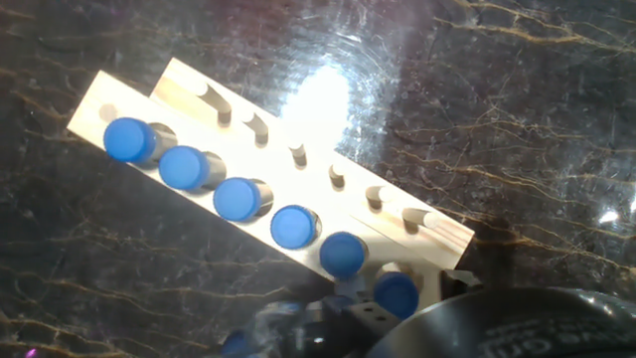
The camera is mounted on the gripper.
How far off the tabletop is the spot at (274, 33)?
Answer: About 0.0 inches
